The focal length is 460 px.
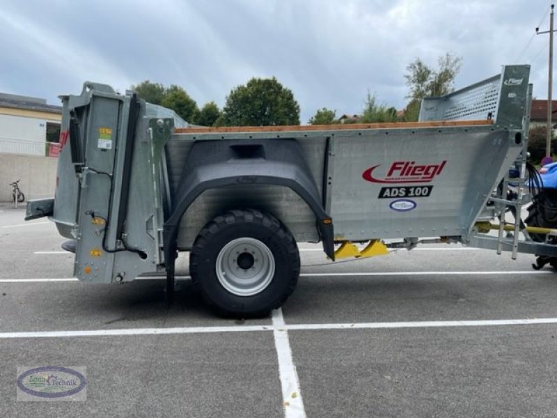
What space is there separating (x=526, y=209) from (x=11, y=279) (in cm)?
722

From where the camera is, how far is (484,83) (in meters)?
5.03

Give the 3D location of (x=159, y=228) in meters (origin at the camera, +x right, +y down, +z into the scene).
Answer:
(-1.12, 0.19, 4.31)

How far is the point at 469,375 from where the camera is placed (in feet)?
11.0

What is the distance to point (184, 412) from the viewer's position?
2.88m

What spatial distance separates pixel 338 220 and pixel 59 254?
212 inches

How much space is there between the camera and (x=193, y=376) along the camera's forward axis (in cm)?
333

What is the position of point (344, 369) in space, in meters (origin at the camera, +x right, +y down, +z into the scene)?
(0.50, 1.21, 3.44)

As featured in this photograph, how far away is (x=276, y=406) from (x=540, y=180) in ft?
15.7

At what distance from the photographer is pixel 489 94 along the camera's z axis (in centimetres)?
485

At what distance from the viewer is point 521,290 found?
561 centimetres

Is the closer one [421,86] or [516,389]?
[516,389]

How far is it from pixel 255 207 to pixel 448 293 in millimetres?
2687

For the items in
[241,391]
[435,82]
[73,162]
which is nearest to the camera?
[241,391]

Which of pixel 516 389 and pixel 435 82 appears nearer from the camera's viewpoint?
pixel 516 389

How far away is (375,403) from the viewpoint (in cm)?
297

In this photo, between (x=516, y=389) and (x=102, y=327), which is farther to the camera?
(x=102, y=327)

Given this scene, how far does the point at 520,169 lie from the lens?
4984mm

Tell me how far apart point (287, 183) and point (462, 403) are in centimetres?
218

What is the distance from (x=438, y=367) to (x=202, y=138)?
110 inches

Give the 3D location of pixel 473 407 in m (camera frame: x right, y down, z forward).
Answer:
(1.25, 1.27, 2.92)

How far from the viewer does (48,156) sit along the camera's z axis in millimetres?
20109

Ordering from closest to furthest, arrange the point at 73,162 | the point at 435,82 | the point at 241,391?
the point at 241,391
the point at 73,162
the point at 435,82
